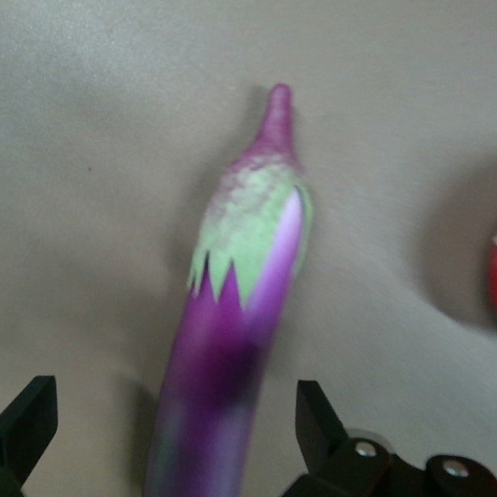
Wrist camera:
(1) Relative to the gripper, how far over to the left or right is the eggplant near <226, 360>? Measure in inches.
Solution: Approximately 0.7 inches to the right.
